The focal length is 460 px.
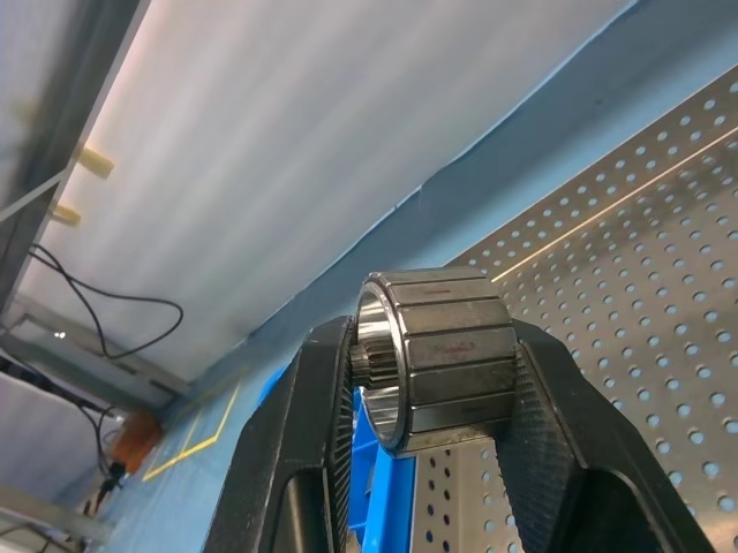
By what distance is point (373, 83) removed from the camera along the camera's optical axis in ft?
1.992

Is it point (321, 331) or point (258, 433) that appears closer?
point (258, 433)

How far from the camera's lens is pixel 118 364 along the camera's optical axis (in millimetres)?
977

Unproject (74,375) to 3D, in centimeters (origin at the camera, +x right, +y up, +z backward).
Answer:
(-65.2, -21.5, -102.0)

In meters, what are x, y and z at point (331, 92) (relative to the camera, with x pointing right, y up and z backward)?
(-0.044, 0.254, -0.617)

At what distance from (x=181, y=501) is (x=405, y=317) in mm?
712

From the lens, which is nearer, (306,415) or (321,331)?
(306,415)

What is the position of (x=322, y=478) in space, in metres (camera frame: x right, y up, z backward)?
(-0.005, -0.026, -0.060)

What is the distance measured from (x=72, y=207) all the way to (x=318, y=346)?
2.730ft

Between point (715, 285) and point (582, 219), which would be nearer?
point (715, 285)

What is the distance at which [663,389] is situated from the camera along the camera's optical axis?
0.797ft

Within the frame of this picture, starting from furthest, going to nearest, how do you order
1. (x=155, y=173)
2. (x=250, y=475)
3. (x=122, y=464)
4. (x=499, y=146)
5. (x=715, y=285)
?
1. (x=122, y=464)
2. (x=155, y=173)
3. (x=499, y=146)
4. (x=715, y=285)
5. (x=250, y=475)

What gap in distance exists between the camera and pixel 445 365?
7.7cm

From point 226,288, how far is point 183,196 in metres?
0.200

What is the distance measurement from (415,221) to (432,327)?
0.562 m

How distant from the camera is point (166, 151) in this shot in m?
0.682

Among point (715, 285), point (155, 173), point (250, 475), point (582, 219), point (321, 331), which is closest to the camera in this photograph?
point (250, 475)

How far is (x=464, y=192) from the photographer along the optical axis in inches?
22.54

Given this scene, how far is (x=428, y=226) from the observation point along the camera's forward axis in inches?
23.38

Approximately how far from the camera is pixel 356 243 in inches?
30.22

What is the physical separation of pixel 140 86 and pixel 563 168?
55.4 centimetres

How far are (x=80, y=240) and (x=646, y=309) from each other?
33.57 inches

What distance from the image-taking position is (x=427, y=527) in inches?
9.88
